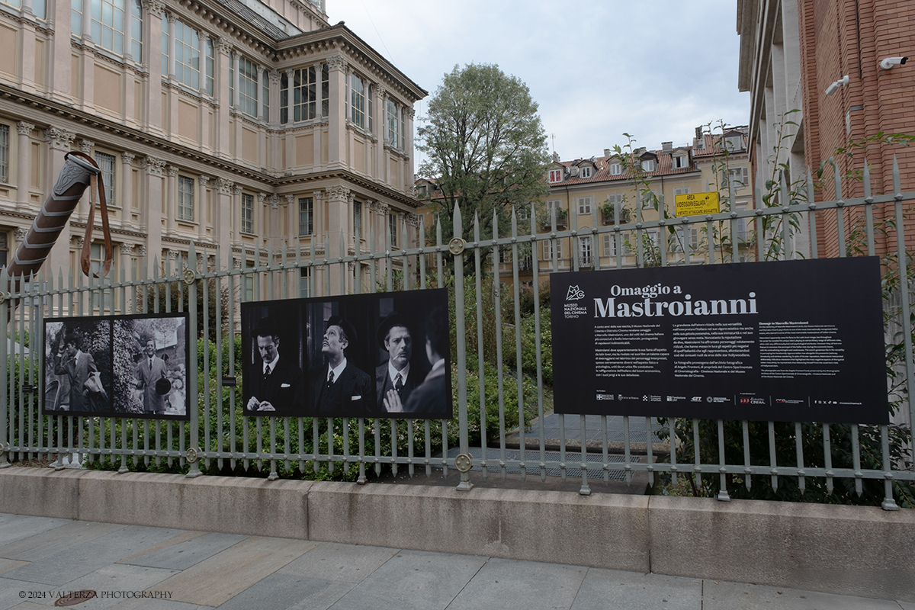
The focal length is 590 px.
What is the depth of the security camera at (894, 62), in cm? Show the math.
Edges: (880, 67), (908, 57)
Physical size: about 37.5 cm
Size in pixels = sqrt((908 - 880)^2 + (67 - 57)^2) = 30 px
Distance from the camera = focal length * physical size / size in pixels = 590 * 37.5 / 30 = 737.5 cm
